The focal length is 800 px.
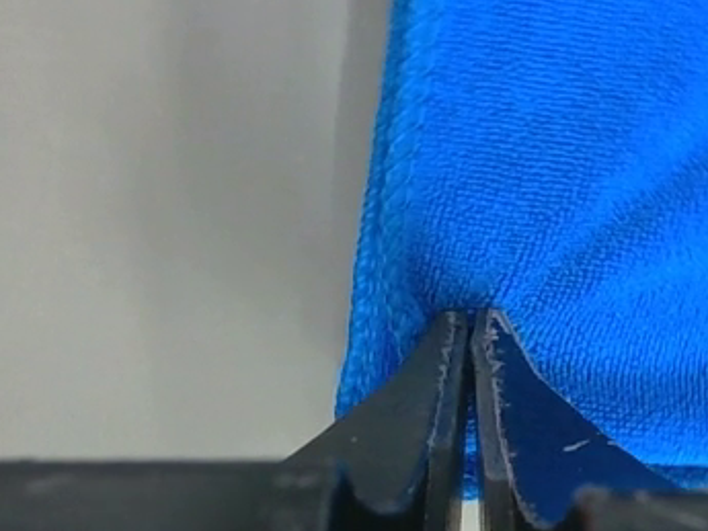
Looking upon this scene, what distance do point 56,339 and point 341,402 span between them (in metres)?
0.052

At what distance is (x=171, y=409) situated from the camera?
0.507 ft

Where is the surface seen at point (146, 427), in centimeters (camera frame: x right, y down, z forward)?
(-3.8, 3.0, 15.5)

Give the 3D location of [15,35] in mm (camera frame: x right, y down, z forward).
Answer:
(-53, -37, 133)

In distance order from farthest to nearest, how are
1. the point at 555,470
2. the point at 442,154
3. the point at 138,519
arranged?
1. the point at 442,154
2. the point at 555,470
3. the point at 138,519

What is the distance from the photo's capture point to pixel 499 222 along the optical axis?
0.138 metres

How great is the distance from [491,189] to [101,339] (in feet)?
0.242

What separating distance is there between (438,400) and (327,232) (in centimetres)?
5.3

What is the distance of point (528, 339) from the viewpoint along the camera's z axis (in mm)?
143

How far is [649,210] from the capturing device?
138 mm

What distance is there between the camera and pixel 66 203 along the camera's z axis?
0.465 ft

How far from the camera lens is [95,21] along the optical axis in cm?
13.3

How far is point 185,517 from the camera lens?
0.035 metres

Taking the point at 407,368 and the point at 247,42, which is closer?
the point at 407,368

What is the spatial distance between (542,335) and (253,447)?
0.194 feet

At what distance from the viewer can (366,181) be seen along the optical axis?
14.1cm

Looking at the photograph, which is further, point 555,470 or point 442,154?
point 442,154

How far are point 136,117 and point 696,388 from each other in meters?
0.113

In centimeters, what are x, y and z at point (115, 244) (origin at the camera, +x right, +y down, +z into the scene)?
(-4.0, -0.4, 14.4)

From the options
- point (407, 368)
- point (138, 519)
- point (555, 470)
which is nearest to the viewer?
point (138, 519)

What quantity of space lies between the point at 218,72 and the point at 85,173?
28 mm

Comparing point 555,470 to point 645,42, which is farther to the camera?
point 645,42

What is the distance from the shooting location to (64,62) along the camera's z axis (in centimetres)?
13.5
